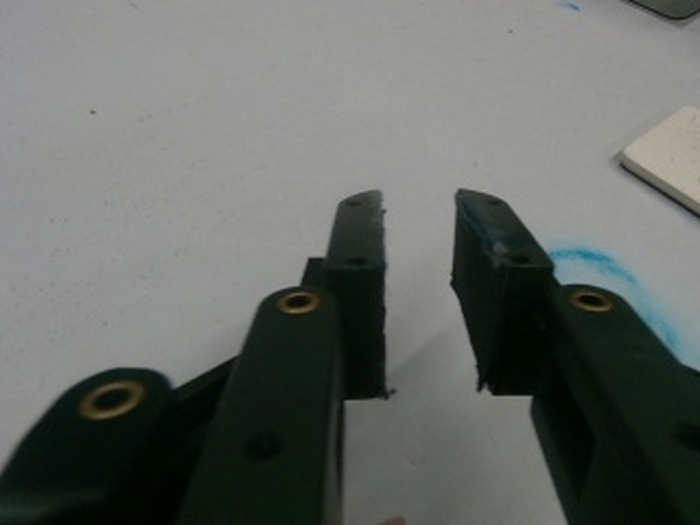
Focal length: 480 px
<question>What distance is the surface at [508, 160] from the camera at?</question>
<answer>6.8 inches</answer>
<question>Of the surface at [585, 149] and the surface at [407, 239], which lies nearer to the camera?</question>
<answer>the surface at [407, 239]</answer>
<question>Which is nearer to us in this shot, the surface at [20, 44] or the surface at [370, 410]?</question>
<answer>the surface at [370, 410]</answer>
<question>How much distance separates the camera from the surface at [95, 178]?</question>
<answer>6.4 inches</answer>
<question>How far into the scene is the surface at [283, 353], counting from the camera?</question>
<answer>2.6 inches</answer>
